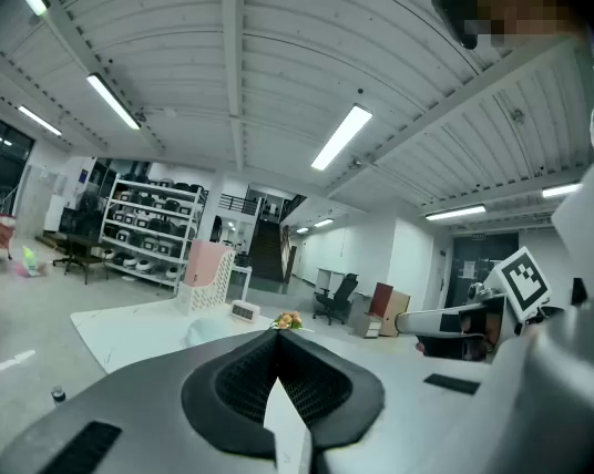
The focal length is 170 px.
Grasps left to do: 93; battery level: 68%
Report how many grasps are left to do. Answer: 93 grasps
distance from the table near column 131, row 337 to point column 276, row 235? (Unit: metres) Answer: 5.32 m
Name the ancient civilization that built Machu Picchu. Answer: The Inca
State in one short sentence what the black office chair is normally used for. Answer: It is normally used for sitting on, usually at a desk.
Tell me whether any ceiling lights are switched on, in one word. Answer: Yes
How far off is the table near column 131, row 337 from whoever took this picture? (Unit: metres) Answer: 0.28 m
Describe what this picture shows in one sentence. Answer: A wide-angle view from a gripper shows a large indoor room with a white table, a pink and white file holder, storage shelves, a staircase and lit ceiling lamps.
